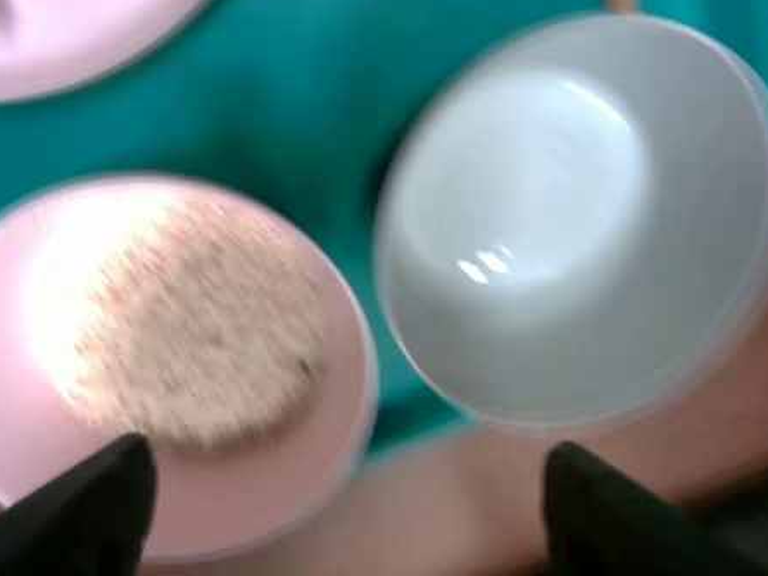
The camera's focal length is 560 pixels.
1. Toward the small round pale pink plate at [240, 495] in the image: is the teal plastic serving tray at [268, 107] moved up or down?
Down
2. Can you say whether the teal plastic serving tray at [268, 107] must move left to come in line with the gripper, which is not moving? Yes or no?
No
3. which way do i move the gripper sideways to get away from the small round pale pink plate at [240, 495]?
Right
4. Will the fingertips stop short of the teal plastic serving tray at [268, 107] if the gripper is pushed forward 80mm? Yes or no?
Yes
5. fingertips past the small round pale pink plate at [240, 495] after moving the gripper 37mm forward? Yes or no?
No
